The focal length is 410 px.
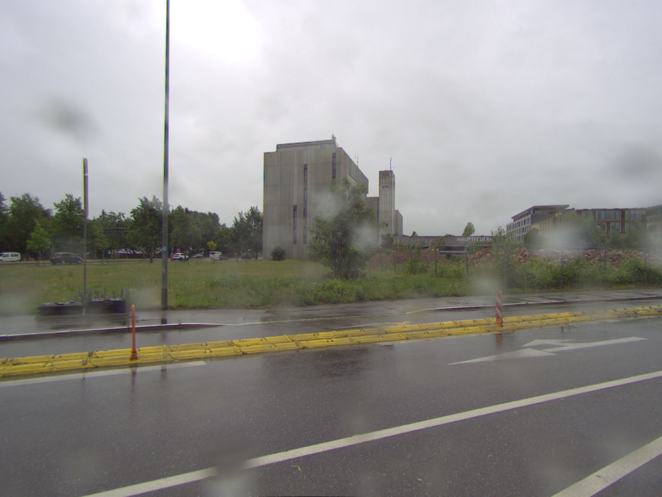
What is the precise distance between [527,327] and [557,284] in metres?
11.7

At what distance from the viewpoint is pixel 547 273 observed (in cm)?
1906

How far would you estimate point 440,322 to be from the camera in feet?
29.5

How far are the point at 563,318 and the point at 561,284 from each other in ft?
32.4

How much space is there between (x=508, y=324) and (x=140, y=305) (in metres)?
8.77

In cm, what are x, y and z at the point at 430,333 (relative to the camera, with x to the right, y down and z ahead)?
(191, 157, 798)

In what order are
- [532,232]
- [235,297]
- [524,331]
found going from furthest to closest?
[532,232]
[235,297]
[524,331]

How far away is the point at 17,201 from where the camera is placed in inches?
2696

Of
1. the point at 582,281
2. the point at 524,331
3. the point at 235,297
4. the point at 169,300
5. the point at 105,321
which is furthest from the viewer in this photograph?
the point at 582,281

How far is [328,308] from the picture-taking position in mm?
12897

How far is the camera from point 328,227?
20.3 metres

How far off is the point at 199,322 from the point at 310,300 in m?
4.50

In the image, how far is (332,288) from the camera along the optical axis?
45.7ft

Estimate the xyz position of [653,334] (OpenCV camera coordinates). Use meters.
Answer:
(9.46, 2.41, 12.40)

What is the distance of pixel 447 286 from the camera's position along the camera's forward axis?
15.7 meters

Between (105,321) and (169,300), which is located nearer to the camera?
(105,321)

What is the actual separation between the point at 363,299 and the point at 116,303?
7139 mm

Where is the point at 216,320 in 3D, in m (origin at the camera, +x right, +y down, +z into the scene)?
(-2.56, 1.55, 8.95)

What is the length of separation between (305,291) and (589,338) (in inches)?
301

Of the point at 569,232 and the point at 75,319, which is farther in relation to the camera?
the point at 569,232

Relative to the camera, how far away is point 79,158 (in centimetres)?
878

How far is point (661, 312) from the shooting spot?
40.6ft

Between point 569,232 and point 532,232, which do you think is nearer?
point 569,232
